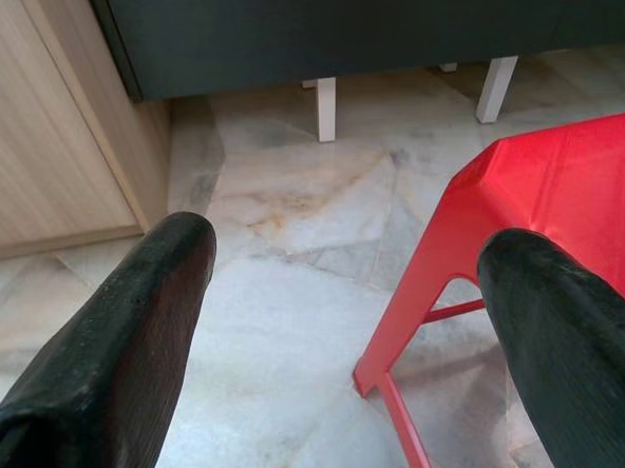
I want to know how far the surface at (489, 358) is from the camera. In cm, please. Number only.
67.0
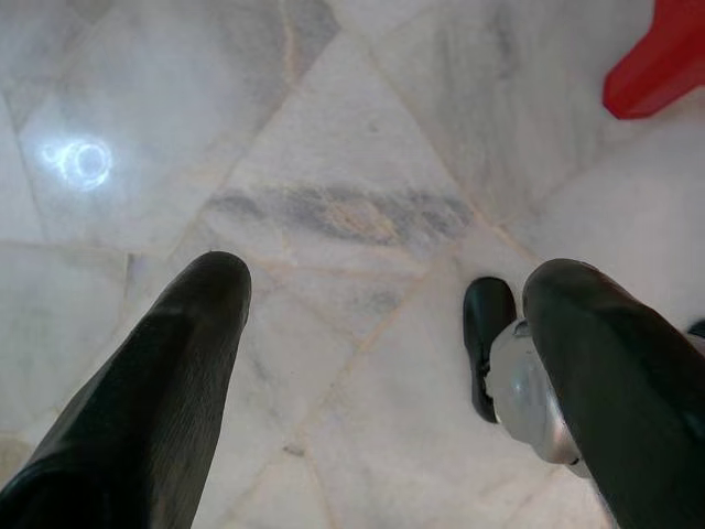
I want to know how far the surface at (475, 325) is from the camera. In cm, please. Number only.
58.3
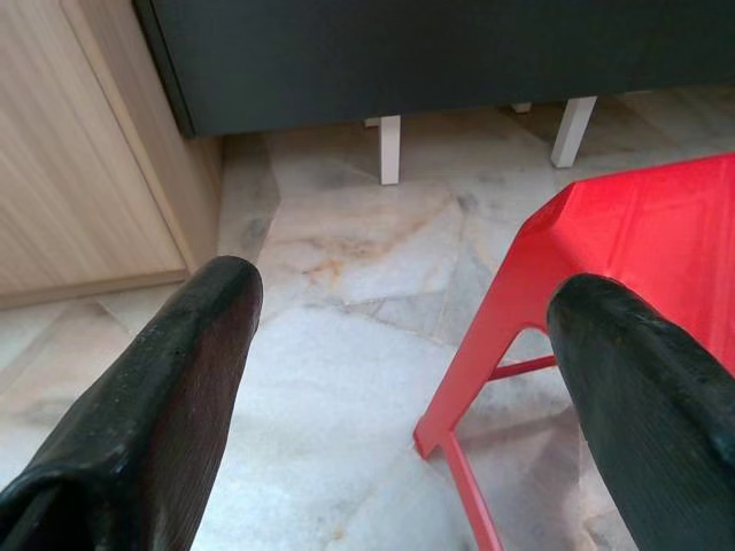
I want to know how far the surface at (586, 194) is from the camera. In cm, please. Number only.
30.2
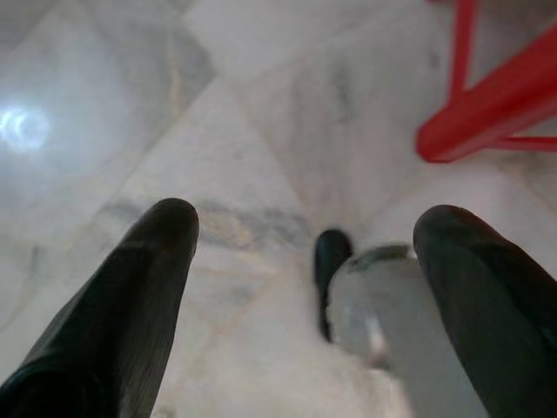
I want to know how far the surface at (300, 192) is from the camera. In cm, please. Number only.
62.4
